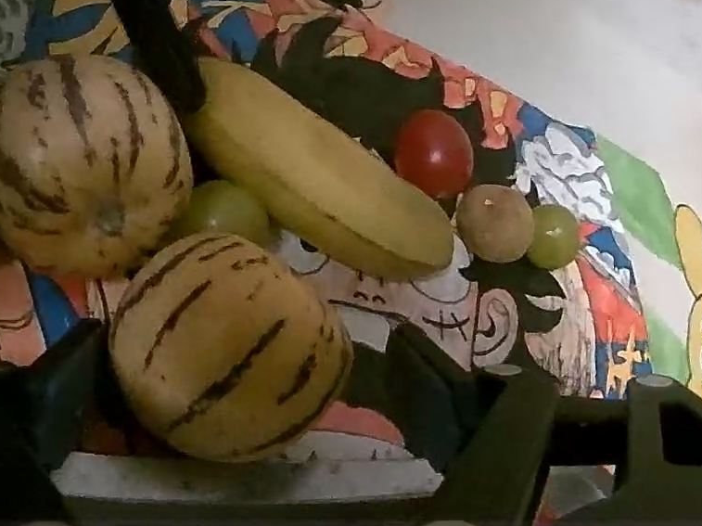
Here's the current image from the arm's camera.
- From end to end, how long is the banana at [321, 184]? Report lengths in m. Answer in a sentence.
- Judging from the image, the banana at [321, 184] is about 0.087 metres long.
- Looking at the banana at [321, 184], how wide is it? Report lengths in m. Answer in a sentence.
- The banana at [321, 184] measures 0.031 metres across.
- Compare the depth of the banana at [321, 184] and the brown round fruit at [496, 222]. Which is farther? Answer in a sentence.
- Of the banana at [321, 184] and the brown round fruit at [496, 222], the more distant from the viewpoint is the brown round fruit.
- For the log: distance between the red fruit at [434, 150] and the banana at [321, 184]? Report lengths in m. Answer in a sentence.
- The straight-line distance between the red fruit at [434, 150] and the banana at [321, 184] is 0.059 metres.
